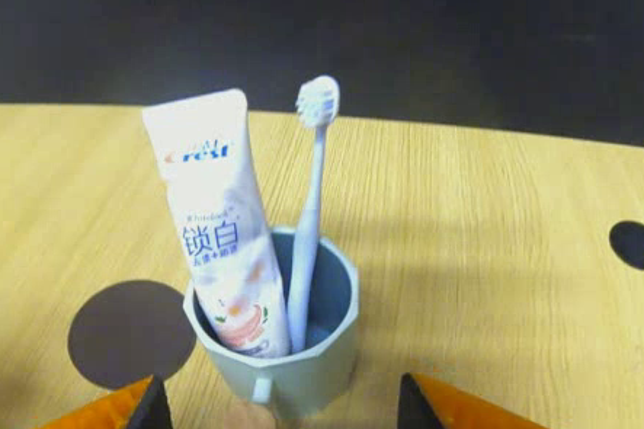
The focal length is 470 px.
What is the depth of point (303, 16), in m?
0.359
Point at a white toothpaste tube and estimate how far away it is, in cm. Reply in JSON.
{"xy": [195, 125], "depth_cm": 17.5}
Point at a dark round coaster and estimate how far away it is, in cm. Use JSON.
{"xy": [131, 336], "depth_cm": 29.4}
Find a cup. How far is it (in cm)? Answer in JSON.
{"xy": [292, 383], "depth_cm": 19.2}
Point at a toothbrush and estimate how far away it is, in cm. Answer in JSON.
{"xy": [319, 99], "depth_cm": 18.5}
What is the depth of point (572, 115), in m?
0.363
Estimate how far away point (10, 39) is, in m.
0.460
